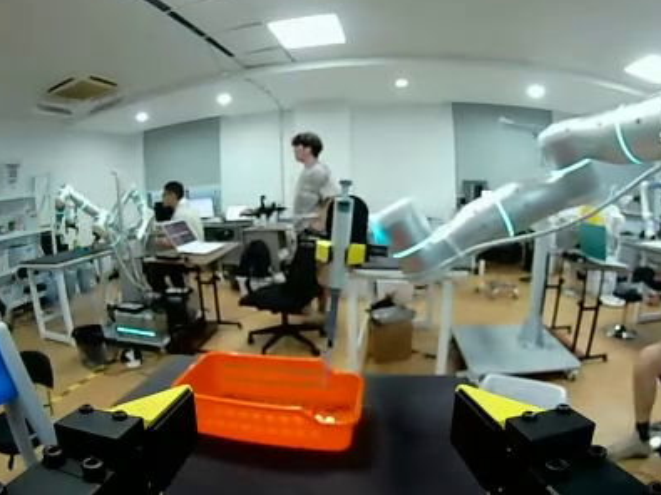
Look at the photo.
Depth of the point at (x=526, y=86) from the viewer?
About 372.5 centimeters.
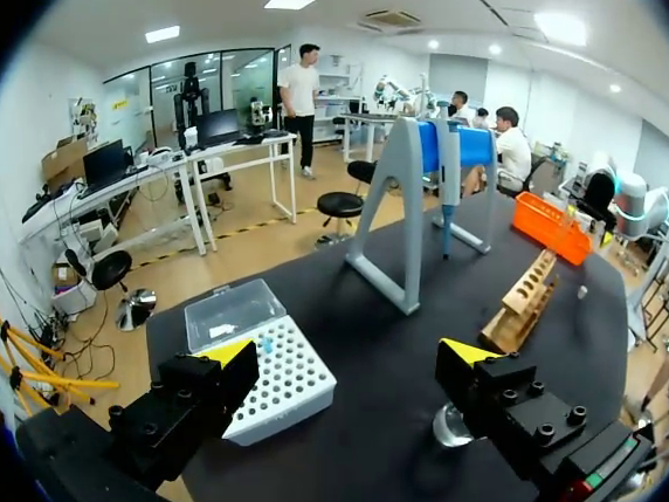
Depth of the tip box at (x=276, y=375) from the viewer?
About 22.1 centimeters.
